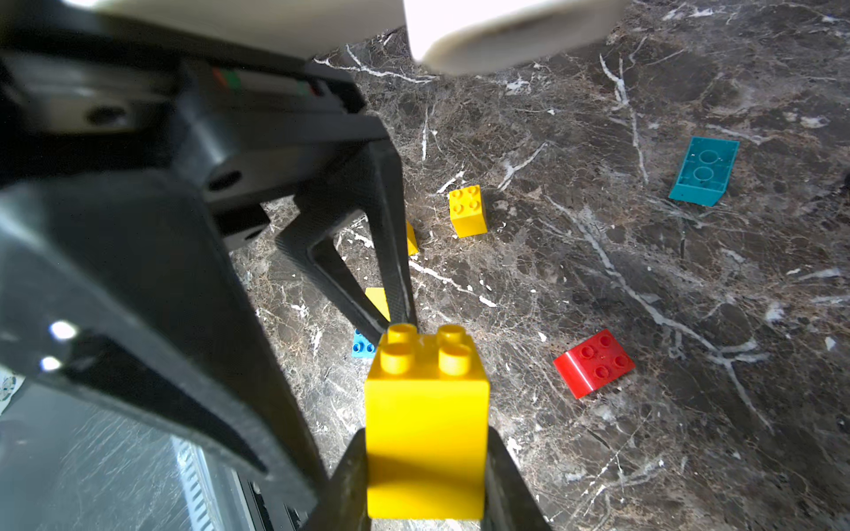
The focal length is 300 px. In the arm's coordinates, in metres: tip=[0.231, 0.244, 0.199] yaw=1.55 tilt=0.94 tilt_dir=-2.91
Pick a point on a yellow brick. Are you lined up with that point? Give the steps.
Yellow brick: pixel (425, 413)
Going straight down, the gripper lands at: (422, 442)
Offset right in the image ≈ 0.008 m
Offset up in the image ≈ 0.007 m
Image right, in the arm's axes = (cos(yaw), sin(yaw)) = (cos(1.55), sin(1.55)) = (0.021, 1.000)
Image up, in the arm's axes = (-sin(yaw), cos(yaw)) = (-1.000, 0.021)
Move = offset right * image right + offset up * image up = 0.008 * (0.021, 1.000) + 0.007 * (-1.000, 0.021) = (-0.007, 0.008) m
Target = tip + move = (0.231, 0.244) + (-0.007, 0.008) = (0.224, 0.252) m
Length of the move = sqrt((-0.007)^2 + 0.008^2) = 0.011 m
Lined up (within 0.02 m)? 0.011 < 0.02, so yes
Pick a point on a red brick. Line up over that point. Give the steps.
Red brick: pixel (594, 363)
Going straight down, the gripper lands at: (422, 442)
Offset right in the image ≈ 0.084 m
Offset up in the image ≈ 0.046 m
Image right, in the arm's axes = (cos(yaw), sin(yaw)) = (cos(1.55), sin(1.55)) = (0.021, 1.000)
Image up, in the arm's axes = (-sin(yaw), cos(yaw)) = (-1.000, 0.021)
Move = offset right * image right + offset up * image up = 0.084 * (0.021, 1.000) + 0.046 * (-1.000, 0.021) = (-0.044, 0.085) m
Target = tip + move = (0.231, 0.244) + (-0.044, 0.085) = (0.187, 0.329) m
Length of the move = sqrt((-0.044)^2 + 0.085^2) = 0.096 m
Lined up before moving (within 0.02 m)? 0.096 >= 0.02, so no
